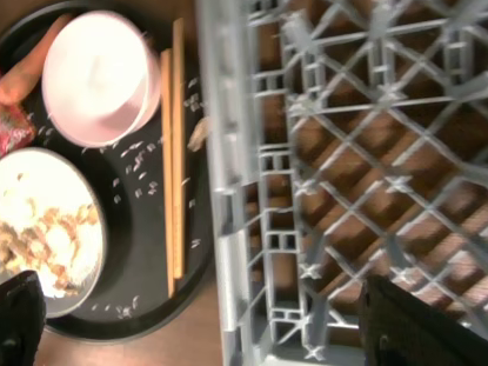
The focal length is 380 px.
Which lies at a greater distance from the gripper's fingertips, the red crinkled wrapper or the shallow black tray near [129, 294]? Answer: red crinkled wrapper
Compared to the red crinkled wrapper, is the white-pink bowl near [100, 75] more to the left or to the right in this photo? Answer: right
